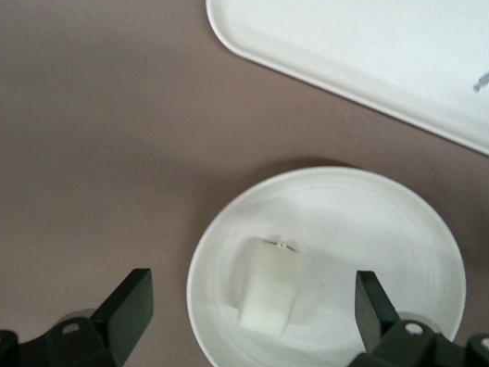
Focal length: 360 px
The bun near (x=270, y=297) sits 25 cm from the camera.
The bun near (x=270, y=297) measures 3 cm across.
